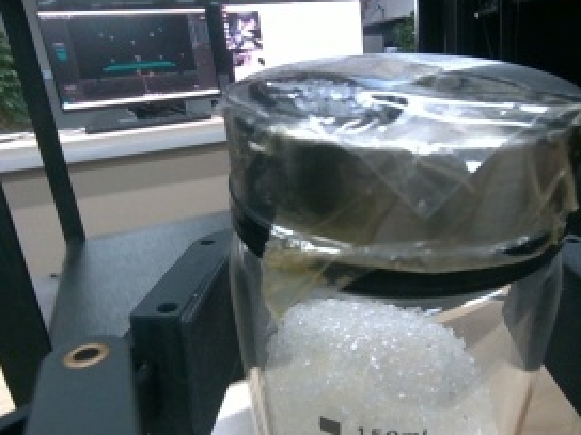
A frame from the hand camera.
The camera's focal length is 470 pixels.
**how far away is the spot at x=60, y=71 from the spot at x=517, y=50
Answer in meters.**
1.434 meters.

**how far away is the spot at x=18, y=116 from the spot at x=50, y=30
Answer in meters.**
2.151 meters.

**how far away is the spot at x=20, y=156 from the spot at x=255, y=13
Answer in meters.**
0.970 meters.

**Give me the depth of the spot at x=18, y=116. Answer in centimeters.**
345.5 centimeters.

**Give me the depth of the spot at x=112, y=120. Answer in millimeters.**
1638 millimeters.

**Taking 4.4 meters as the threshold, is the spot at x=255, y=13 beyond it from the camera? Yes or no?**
No.

